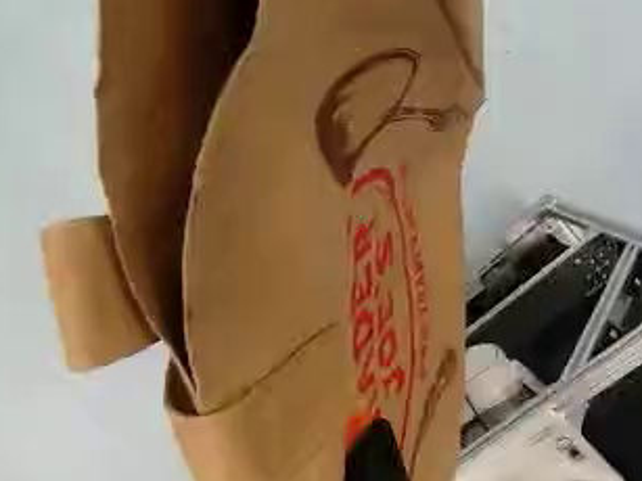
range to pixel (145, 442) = 112.9 centimetres
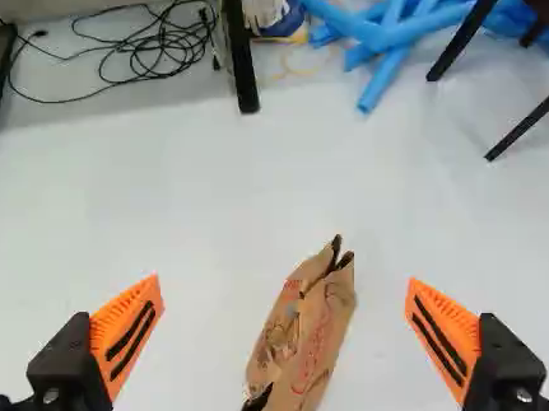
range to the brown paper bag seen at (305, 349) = 52.5 centimetres
